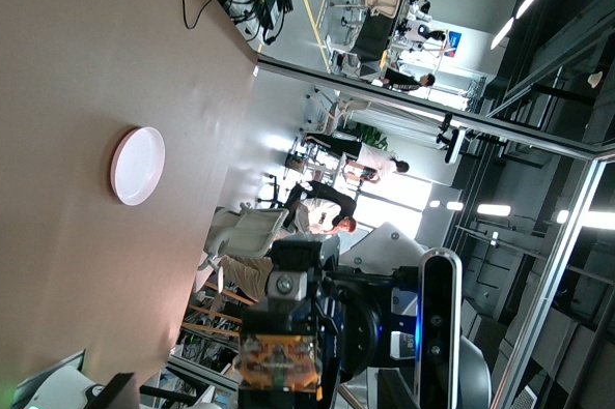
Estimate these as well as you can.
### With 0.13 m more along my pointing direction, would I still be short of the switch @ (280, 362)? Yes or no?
No

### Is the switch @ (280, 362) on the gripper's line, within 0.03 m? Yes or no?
Yes

